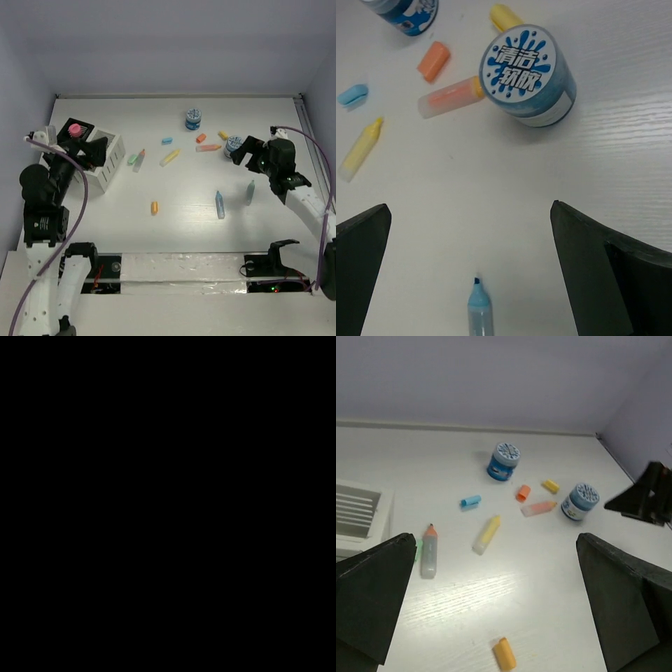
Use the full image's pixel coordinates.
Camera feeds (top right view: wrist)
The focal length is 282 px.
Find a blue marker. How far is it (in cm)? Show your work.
Location: (480, 313)
Edge pixels: (468, 310), (491, 308)
Apparent size = sqrt((491 - 468)^2 + (310 - 308)^2) = 23 px
Real size ≈ 2.3 cm
Distance = focal length * real size / apparent size = 282 * 2.3 / 23 = 28.2 cm
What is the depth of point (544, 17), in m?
0.272
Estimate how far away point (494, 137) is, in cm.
28.7
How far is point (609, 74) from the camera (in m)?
0.239
